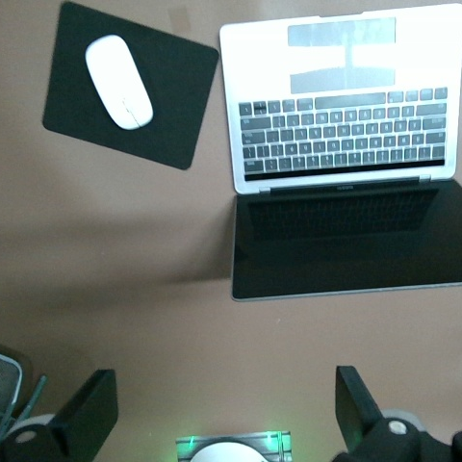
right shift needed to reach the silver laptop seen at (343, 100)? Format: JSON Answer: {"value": true}
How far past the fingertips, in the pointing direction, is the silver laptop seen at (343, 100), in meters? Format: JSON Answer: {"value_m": 0.339}
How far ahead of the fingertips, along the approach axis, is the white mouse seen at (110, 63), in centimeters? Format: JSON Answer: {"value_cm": 31.9}
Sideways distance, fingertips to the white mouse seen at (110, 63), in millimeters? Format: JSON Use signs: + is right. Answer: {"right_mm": -166}
